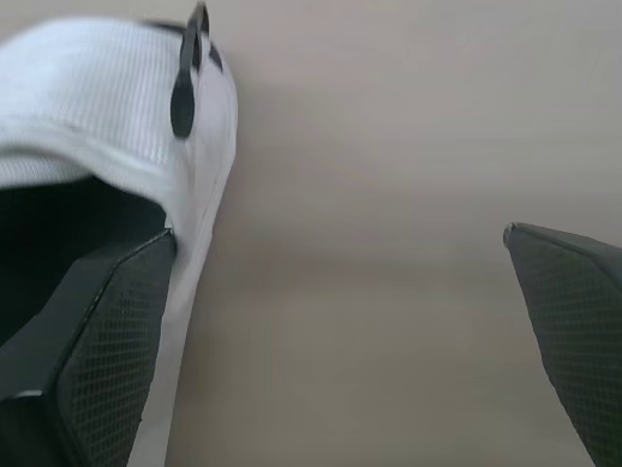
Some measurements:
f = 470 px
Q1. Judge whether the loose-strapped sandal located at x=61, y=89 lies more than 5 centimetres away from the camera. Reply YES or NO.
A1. YES.

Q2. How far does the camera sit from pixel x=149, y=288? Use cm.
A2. 8.3 centimetres.

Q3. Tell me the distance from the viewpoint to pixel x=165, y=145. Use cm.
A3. 10.3 centimetres.

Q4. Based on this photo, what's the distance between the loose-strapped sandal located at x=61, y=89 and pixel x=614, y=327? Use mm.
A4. 113 millimetres.

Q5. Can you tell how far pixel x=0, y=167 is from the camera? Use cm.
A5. 9.0 centimetres.

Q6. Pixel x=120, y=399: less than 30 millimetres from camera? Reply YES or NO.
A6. NO.

